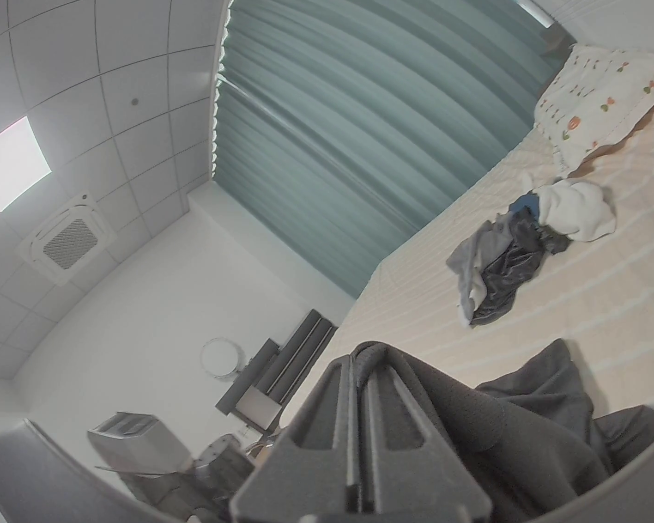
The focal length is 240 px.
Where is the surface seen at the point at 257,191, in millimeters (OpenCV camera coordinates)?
(-889, -875, 2922)

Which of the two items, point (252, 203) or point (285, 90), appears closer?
point (285, 90)

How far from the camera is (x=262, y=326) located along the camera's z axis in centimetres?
315.1

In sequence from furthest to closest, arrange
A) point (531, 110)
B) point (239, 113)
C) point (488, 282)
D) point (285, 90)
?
point (239, 113) → point (285, 90) → point (531, 110) → point (488, 282)

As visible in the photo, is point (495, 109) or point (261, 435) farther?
point (261, 435)

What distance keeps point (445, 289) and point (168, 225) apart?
3.754m

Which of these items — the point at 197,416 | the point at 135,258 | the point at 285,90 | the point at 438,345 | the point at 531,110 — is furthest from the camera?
the point at 135,258

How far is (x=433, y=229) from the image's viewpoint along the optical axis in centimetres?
134.0

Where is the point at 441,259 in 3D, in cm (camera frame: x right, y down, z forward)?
(49.2, -0.1, 96.6)

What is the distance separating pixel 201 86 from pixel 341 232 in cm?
218.6

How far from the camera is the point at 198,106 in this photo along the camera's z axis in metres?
2.152

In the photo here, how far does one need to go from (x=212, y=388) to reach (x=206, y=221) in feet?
7.413

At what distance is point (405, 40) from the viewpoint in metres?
1.049

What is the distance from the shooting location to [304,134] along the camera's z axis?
6.455 ft

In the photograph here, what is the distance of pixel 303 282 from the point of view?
3.253 m

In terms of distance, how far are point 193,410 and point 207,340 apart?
86.6 cm

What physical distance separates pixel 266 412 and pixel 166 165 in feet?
10.072

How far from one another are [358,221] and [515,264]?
1.952m

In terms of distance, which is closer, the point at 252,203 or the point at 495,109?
the point at 495,109

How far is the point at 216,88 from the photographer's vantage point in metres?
2.087

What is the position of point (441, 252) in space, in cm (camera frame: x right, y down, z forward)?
(52.0, -3.1, 101.4)

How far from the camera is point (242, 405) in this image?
252.1cm

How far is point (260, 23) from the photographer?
1375 mm
